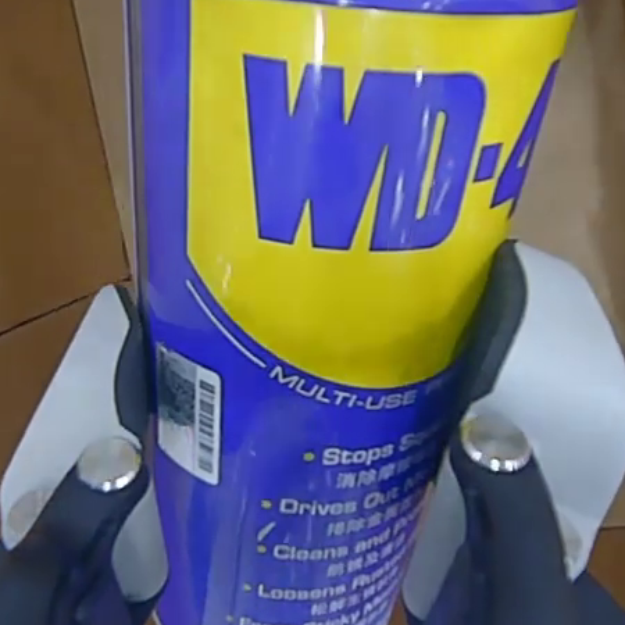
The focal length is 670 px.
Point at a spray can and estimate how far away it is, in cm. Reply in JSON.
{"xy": [352, 2], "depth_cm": 7.2}
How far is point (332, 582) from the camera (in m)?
0.119
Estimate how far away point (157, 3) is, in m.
0.082
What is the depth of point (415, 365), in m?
0.100
